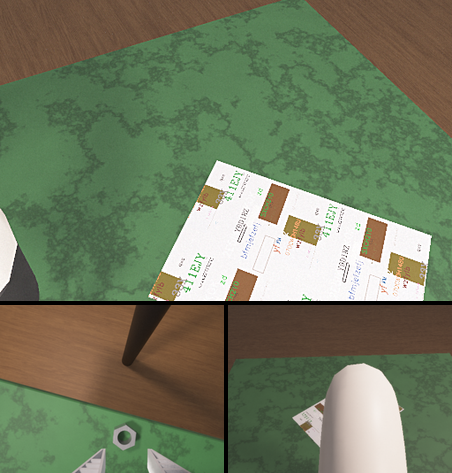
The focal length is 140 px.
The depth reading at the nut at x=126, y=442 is 8.3 inches.
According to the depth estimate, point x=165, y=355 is 43.1 inches from the camera.
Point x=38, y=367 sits 43.4 inches from the camera.
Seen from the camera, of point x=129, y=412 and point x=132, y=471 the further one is point x=129, y=412.
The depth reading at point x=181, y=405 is 42.7 inches.
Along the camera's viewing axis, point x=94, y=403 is 43.0 inches out.
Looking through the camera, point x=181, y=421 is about 42.6 inches away.
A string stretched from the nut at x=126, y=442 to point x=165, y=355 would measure 40.6 inches.
